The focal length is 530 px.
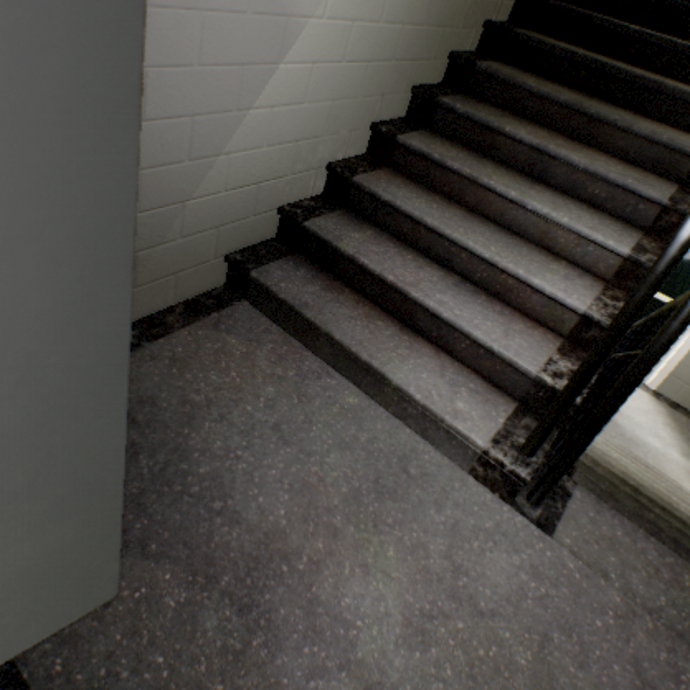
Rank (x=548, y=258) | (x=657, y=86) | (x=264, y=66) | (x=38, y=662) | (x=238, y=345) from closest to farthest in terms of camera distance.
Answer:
(x=38, y=662) → (x=264, y=66) → (x=238, y=345) → (x=548, y=258) → (x=657, y=86)

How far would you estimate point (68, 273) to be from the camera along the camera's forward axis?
2.22 feet

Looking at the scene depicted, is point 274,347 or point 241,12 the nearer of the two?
point 241,12

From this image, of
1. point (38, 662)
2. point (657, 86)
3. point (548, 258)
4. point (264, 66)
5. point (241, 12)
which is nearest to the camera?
point (38, 662)

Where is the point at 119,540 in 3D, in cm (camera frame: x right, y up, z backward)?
(-51, -43, -122)

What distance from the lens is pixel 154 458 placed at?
5.57 feet

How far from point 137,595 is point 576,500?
1.53 metres

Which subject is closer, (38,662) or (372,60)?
(38,662)

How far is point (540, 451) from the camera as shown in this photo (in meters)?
1.95

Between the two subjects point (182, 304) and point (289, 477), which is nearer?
point (289, 477)

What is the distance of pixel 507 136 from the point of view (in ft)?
8.37

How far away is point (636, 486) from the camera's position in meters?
3.25

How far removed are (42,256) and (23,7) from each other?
29 cm

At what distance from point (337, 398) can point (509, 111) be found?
6.16 ft

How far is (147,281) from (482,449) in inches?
54.9

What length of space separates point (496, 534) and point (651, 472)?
2.93 m

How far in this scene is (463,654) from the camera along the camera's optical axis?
5.07 feet

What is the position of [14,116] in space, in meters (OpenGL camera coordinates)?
(-0.35, 0.24, -0.51)

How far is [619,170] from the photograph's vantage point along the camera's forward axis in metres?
2.43

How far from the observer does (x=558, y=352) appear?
2.13 m

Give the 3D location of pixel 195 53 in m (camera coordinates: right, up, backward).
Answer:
(-0.48, 0.93, -1.57)

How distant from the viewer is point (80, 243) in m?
0.66

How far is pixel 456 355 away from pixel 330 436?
2.06ft
